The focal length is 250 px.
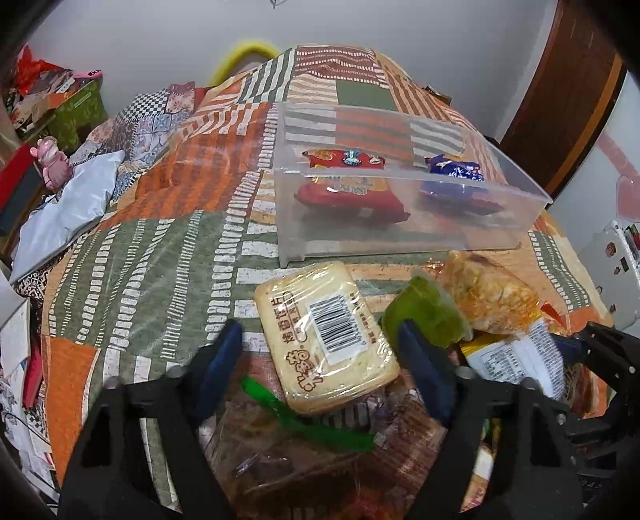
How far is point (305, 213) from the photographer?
0.470 ft

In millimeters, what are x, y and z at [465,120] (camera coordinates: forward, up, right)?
(412, 306, 319)

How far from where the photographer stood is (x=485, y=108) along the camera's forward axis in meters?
1.449

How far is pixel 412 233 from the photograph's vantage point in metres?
0.175

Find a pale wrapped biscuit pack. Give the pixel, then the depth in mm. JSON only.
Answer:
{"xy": [324, 336], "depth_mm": 111}

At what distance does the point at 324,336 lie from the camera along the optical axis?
0.111m

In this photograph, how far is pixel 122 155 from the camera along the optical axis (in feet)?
1.695

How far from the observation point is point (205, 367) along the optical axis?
74 mm

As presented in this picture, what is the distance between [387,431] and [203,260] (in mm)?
169

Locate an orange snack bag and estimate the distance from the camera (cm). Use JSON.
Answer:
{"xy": [492, 292], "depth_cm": 11.5}

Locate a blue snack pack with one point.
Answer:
(457, 172)

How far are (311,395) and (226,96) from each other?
515 mm

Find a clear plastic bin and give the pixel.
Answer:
(400,236)

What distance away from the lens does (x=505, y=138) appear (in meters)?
1.586

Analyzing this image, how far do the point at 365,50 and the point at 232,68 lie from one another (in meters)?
0.977

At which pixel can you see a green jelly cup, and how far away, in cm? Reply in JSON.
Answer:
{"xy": [424, 316], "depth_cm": 11.8}

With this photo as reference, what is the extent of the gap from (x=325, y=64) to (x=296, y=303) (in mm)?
508

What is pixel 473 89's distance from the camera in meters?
1.292

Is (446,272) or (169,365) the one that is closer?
(169,365)

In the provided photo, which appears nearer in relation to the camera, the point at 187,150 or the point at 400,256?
the point at 400,256

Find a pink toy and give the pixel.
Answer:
(52, 164)

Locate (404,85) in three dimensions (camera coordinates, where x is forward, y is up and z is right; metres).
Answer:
(0.420, 0.382, 0.184)

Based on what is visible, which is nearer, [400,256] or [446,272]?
[446,272]
